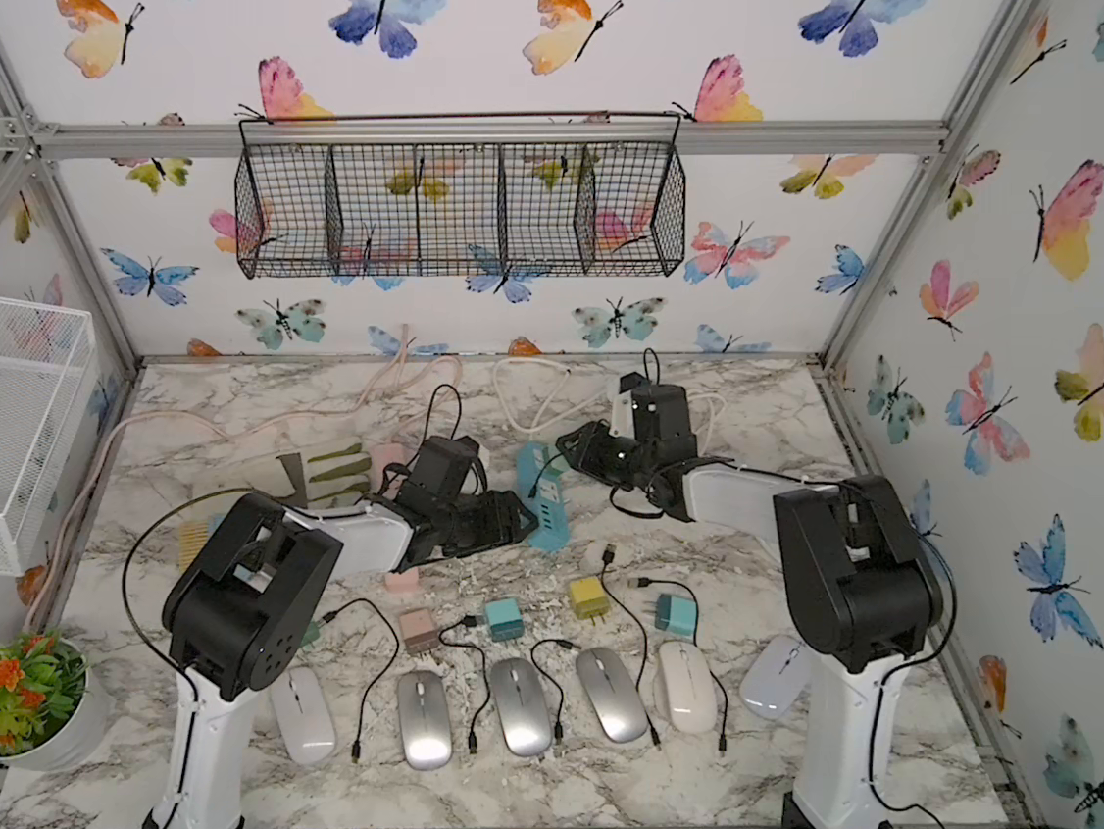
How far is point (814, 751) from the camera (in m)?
0.641
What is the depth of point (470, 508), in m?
0.896
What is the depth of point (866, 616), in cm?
55.6
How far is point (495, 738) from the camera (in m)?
0.852
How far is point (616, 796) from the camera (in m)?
0.814
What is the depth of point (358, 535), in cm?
65.4
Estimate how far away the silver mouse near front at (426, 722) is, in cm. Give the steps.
Edge pixels: (426, 671), (426, 773)
True span ≈ 11.2 cm
Span in the image = 773 - 671 = 102 px
Focal length ≈ 740 px
Distance = focal length × true span / span in the image = 740 × 11.2 / 102 = 81.3 cm
